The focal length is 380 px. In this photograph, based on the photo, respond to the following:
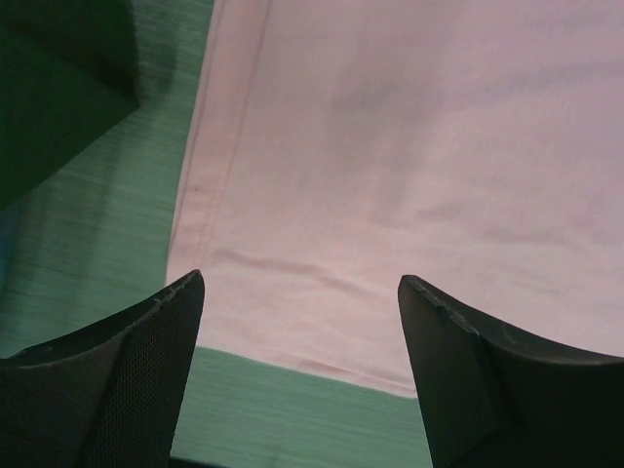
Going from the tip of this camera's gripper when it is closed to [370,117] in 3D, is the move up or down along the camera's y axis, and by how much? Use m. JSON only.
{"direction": "up", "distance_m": 0.087}

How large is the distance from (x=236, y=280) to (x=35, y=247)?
13.6 cm

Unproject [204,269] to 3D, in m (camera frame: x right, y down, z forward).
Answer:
(-0.074, 0.023, 0.259)

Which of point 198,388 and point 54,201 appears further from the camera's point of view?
point 198,388

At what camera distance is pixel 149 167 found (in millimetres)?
233

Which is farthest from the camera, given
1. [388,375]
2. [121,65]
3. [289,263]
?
[388,375]

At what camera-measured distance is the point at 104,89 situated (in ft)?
0.578

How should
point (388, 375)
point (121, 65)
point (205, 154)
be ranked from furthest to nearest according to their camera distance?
1. point (388, 375)
2. point (205, 154)
3. point (121, 65)

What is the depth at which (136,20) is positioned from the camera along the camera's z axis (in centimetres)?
20.3

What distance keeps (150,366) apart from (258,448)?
27.4 centimetres

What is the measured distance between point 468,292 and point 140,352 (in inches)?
9.01

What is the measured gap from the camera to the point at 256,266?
258 millimetres

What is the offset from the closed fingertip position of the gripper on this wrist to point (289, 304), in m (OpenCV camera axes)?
(-0.013, 0.030, 0.120)

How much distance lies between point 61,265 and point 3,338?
8.6cm

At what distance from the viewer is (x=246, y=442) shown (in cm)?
32.3

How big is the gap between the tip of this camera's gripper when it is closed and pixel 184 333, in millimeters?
48

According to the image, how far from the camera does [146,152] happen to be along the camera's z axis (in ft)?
0.753

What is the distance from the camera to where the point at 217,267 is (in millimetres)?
259

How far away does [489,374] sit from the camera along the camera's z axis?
3.04 inches

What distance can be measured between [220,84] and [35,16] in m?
0.089

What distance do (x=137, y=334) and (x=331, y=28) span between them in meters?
0.183

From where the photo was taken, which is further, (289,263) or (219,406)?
(219,406)

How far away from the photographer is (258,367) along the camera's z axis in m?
0.292

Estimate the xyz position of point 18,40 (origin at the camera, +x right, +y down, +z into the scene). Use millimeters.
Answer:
(-107, -71, 137)

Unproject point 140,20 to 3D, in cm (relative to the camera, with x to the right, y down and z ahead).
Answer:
(-9.2, -11.5, 20.3)

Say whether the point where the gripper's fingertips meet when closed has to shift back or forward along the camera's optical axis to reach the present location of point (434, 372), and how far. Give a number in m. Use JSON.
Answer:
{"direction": "back", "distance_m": 0.040}

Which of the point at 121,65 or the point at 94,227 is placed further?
the point at 94,227
